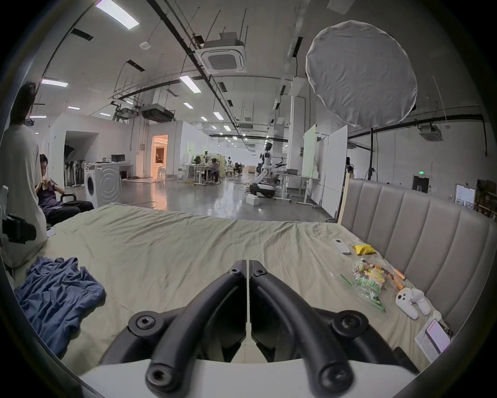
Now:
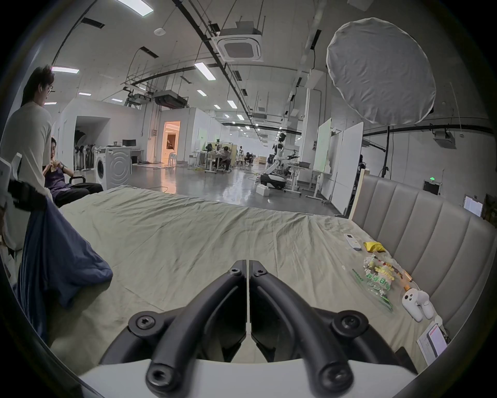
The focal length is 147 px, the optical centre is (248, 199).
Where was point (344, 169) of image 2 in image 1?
[332, 173]
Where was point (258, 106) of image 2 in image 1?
[245, 116]
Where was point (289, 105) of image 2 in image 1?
[274, 113]
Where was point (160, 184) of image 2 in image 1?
[150, 199]
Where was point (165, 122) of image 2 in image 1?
[153, 136]
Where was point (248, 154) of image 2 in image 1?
[236, 164]
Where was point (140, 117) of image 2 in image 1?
[128, 131]
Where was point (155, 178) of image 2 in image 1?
[145, 193]
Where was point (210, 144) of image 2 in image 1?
[198, 157]
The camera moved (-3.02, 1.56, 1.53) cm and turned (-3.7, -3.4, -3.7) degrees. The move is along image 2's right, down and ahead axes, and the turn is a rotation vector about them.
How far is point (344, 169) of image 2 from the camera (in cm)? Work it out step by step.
In image 1: (332, 173)
Lens distortion: too large to triangulate
Depth by eye ≈ 256.8 cm
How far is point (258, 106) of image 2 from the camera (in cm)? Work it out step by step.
In image 1: (245, 116)
Lens distortion: too large to triangulate
Depth by eye ≈ 693.6 cm
